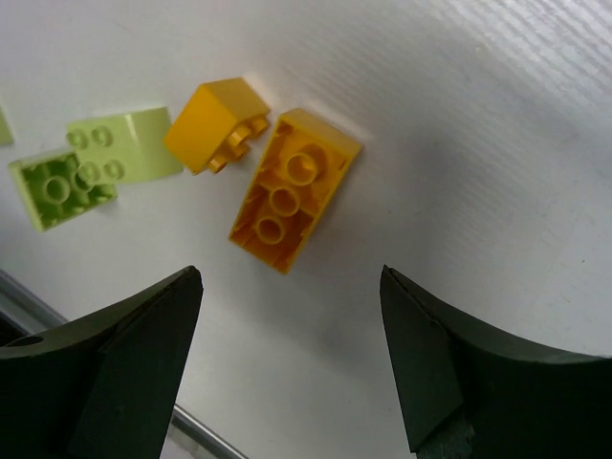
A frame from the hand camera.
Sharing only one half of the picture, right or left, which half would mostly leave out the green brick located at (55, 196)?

right

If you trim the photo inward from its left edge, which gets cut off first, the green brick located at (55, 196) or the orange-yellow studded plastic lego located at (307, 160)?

the green brick

